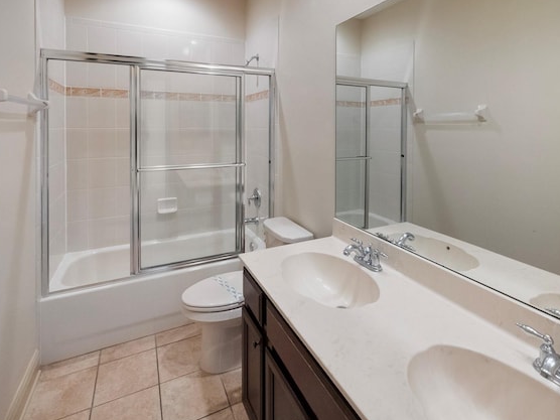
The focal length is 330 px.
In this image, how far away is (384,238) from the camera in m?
1.47

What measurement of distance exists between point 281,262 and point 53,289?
5.29 ft

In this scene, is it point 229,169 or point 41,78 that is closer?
point 41,78

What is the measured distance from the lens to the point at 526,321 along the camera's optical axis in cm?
87

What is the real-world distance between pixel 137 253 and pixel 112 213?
0.69 metres

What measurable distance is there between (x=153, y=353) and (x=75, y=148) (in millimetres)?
1742

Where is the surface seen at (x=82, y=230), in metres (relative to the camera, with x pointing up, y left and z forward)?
(-0.17, 1.65, 2.79)

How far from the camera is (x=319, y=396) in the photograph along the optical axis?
0.84 metres

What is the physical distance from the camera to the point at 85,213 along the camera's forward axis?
2789 mm

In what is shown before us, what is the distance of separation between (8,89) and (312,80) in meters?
1.53

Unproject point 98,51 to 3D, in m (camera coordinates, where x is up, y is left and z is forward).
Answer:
(1.30, 1.49, 2.71)

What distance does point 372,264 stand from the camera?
4.54 feet

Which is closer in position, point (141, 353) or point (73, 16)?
point (141, 353)

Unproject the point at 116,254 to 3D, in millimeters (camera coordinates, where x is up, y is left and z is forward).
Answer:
(-381, 1406, 2866)

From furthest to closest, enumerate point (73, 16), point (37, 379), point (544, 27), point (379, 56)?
1. point (73, 16)
2. point (37, 379)
3. point (379, 56)
4. point (544, 27)

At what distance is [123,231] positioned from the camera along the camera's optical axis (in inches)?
115

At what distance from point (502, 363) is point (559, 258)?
13.3 inches

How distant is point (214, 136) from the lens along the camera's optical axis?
2824mm

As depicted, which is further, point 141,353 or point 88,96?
point 88,96

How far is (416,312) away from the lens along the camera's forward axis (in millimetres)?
1032

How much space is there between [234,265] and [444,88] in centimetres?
202

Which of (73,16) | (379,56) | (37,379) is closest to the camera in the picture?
(379,56)

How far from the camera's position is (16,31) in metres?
1.60
